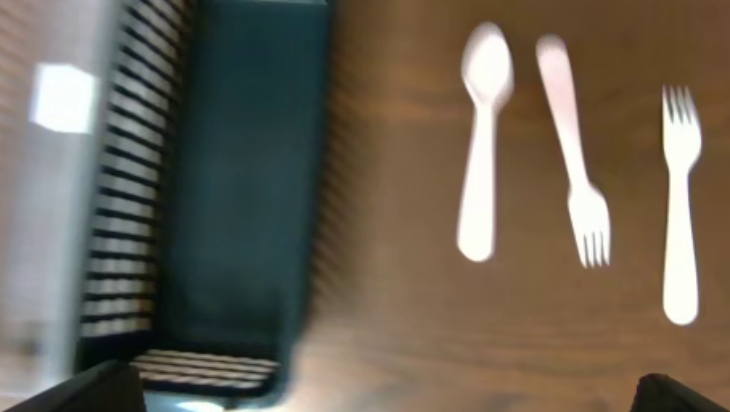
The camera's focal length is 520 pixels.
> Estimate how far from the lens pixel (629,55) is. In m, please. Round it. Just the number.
0.37
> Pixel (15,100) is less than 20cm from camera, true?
No.
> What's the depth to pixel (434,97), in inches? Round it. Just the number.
15
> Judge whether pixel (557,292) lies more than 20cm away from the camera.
Yes.
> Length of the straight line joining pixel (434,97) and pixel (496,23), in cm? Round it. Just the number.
7
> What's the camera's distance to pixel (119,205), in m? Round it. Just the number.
0.31
